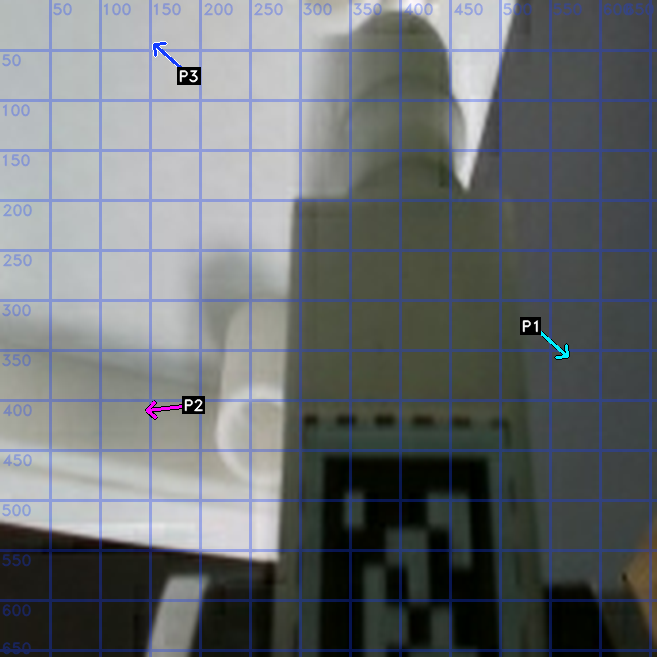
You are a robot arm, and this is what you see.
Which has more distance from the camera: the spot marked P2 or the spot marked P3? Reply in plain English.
The spot marked P2 lies farther out.
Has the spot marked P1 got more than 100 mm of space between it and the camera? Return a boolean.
True
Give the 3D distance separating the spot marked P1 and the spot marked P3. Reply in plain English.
The distance is about 172 mm.
